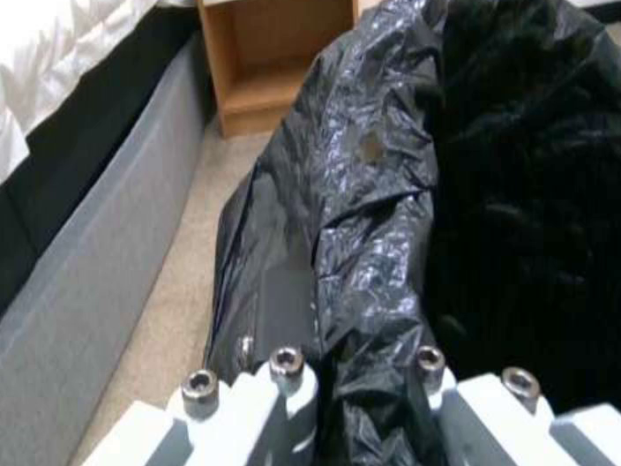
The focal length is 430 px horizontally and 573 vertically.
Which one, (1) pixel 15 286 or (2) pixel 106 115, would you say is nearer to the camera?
(1) pixel 15 286

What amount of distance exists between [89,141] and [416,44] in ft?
2.274

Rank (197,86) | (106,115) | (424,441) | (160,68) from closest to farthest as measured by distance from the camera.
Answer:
(424,441) < (106,115) < (160,68) < (197,86)

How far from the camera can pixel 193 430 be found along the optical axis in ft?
0.276

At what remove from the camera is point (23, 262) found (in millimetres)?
529

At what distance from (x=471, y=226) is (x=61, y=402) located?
1.840ft

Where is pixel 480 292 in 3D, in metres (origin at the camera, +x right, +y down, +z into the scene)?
(0.087, 0.023, 0.225)

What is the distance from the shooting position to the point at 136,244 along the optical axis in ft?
2.511

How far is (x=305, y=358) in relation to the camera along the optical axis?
0.317 ft

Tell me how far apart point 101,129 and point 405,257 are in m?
0.747

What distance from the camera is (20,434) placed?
47.9 cm

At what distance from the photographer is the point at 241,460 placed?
0.069 metres

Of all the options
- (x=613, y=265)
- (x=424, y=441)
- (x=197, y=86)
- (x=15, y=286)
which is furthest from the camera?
(x=197, y=86)

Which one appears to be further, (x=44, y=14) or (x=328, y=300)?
(x=44, y=14)

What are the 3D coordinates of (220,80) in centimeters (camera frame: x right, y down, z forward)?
(-24.6, -30.9, 116.4)

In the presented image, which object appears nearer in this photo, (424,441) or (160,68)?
(424,441)

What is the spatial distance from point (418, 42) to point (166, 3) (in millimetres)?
1041

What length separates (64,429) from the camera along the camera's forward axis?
55.2 cm

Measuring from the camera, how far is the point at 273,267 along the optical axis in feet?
0.407

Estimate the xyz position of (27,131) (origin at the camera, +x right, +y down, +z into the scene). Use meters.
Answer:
(-0.348, -0.094, 0.511)

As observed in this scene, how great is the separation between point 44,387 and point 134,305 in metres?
0.231

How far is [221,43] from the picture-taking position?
1202 mm

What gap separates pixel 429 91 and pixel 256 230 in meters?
0.065
